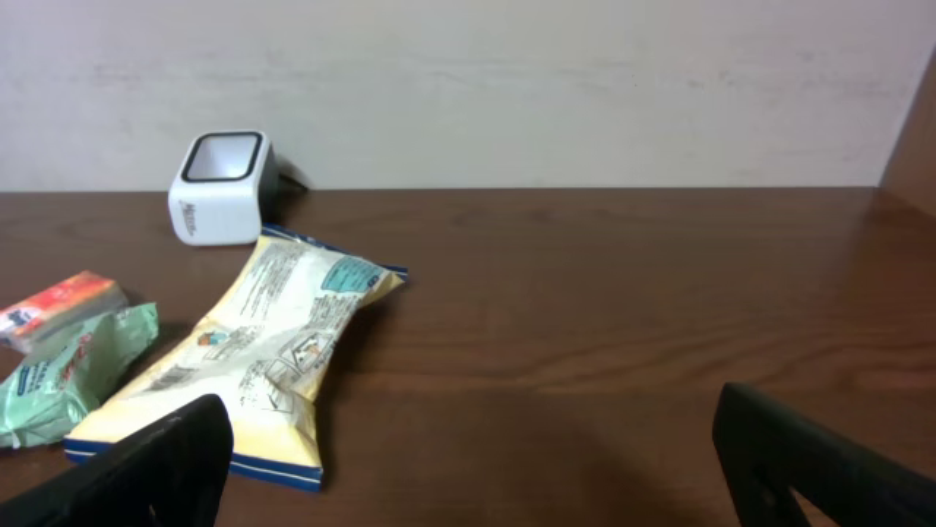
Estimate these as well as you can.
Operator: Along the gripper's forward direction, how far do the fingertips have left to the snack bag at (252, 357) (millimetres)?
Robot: ~163 mm
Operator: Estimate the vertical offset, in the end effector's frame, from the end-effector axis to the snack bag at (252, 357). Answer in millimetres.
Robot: down: 101 mm
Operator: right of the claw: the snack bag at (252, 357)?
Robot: no
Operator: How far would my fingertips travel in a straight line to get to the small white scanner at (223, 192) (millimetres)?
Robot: ~445 mm
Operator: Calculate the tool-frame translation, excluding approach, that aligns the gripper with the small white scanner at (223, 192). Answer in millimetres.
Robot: left: 237 mm, then down: 58 mm
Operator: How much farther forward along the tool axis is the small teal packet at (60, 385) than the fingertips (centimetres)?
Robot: ~14.5 cm
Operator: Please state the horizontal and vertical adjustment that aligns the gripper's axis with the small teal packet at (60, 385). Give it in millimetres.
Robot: left: 236 mm, then down: 108 mm
